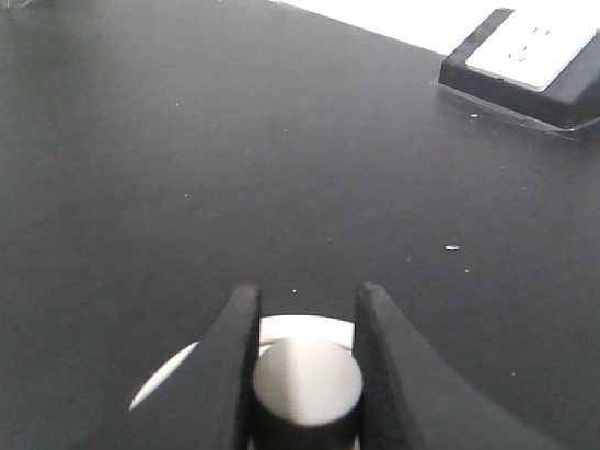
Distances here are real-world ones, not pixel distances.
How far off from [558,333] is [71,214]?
0.286 m

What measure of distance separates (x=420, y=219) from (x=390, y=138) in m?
0.126

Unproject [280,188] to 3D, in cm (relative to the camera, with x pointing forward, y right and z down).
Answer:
(37.8, -1.4, -2.6)

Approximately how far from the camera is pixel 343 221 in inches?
13.60

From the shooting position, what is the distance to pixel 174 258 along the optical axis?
0.307 meters

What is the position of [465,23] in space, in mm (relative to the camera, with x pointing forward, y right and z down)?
(633, 199, -242)

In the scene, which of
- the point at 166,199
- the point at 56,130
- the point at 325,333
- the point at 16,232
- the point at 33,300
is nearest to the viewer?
the point at 325,333

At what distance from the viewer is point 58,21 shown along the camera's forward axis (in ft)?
2.349

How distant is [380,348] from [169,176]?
31.7 centimetres

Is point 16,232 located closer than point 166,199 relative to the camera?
Yes

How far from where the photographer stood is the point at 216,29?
72.9cm

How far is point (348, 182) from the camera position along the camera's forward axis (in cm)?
38.9

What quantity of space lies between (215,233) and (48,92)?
29.3 cm

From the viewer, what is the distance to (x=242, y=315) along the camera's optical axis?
0.101 metres

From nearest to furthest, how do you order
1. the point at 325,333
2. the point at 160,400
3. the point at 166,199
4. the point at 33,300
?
the point at 160,400
the point at 325,333
the point at 33,300
the point at 166,199

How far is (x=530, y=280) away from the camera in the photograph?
303 millimetres

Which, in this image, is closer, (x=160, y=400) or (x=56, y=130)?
(x=160, y=400)

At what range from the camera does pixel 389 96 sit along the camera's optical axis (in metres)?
0.541

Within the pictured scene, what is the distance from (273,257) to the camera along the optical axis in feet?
1.023

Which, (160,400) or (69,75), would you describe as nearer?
(160,400)

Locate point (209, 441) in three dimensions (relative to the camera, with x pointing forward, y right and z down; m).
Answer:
(0.065, -0.011, 0.025)

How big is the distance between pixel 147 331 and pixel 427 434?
0.213 meters

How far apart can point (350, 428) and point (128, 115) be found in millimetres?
428
